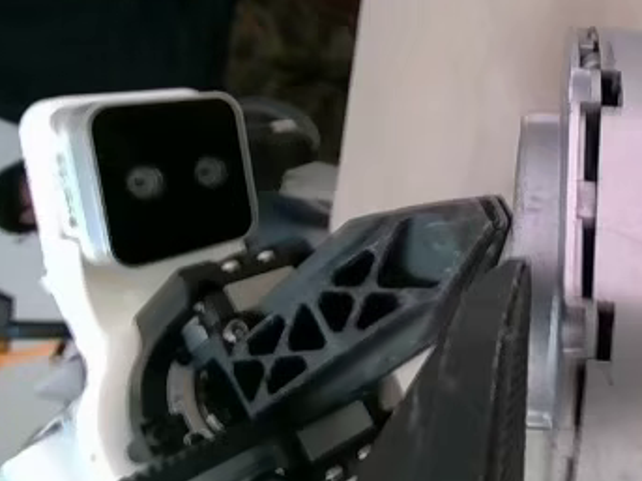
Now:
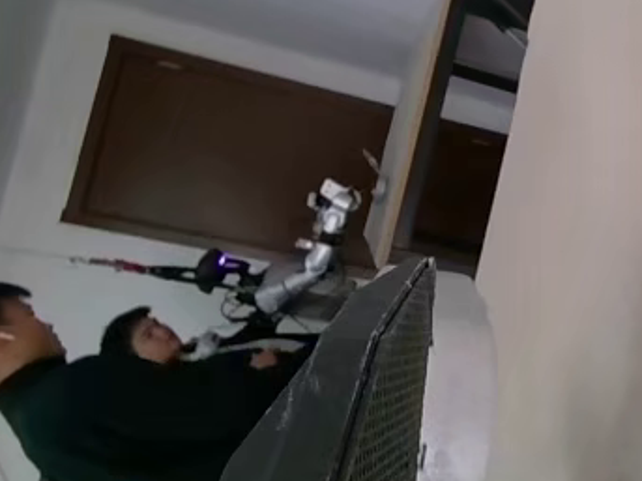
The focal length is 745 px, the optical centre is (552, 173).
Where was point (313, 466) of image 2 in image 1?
on the gripper
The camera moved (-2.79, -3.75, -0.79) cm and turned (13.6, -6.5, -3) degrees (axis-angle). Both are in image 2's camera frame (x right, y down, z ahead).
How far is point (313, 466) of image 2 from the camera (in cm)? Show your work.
Same point in image 1: it moves with the camera, so can't triangulate
Depth by eye ≈ 6.6 cm
